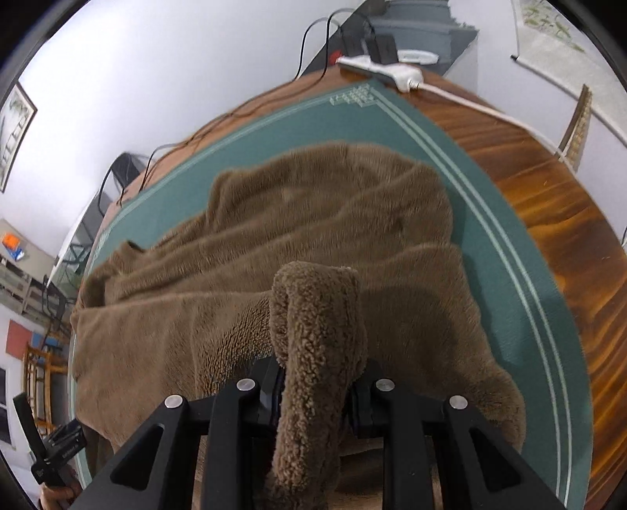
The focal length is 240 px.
[request] Need depth of point (124, 380) from the camera.
[reply] 160 mm
[request] Need depth of point (469, 184) from the camera.
[reply] 183 mm
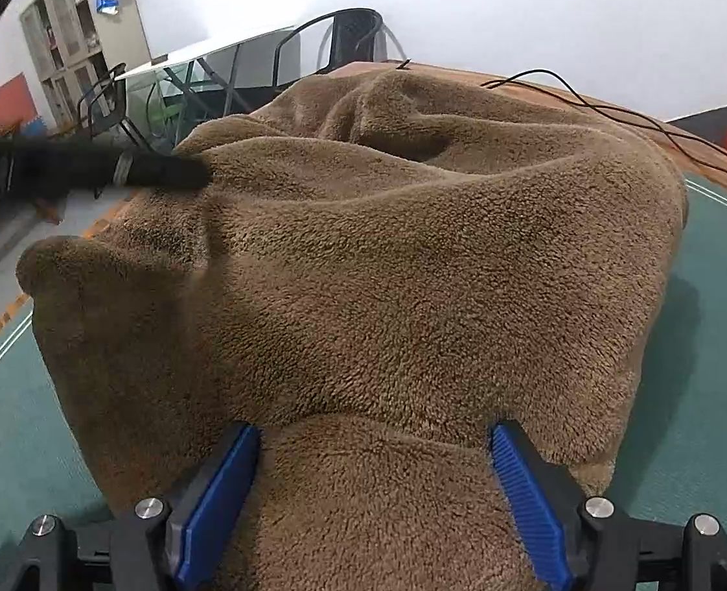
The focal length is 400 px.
[request] Need depth of point (641, 63) from the camera.
[reply] 1224 mm
[request] Need depth of point (194, 1) from the camera.
[reply] 1991 mm
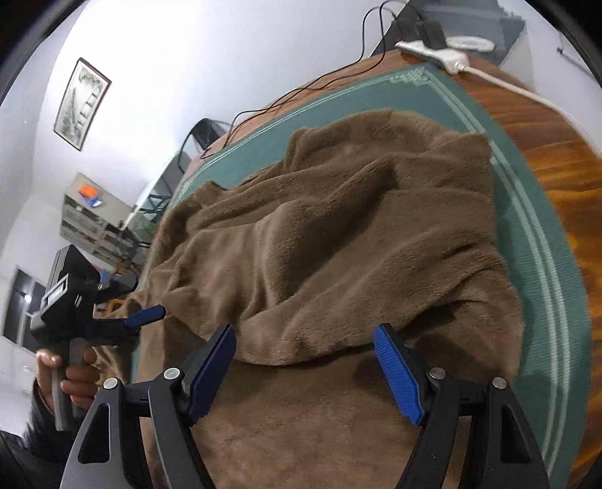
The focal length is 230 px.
[request] Need depth of point (171, 386) from the camera.
[reply] 63 mm
[request] Need depth of point (313, 120) from the camera.
[reply] 355 mm
